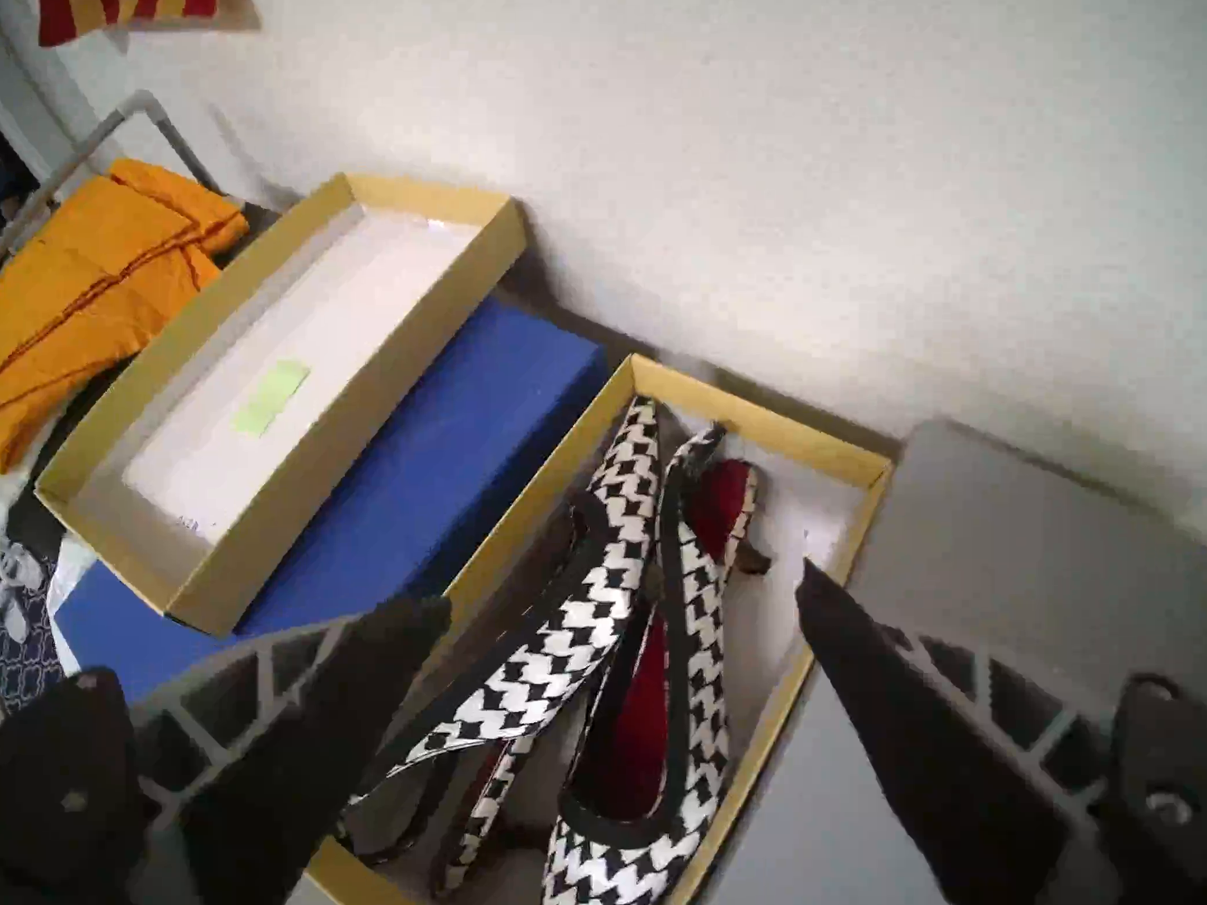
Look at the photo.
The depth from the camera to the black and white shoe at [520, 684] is 9 inches.
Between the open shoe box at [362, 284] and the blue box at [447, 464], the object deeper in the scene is the open shoe box.
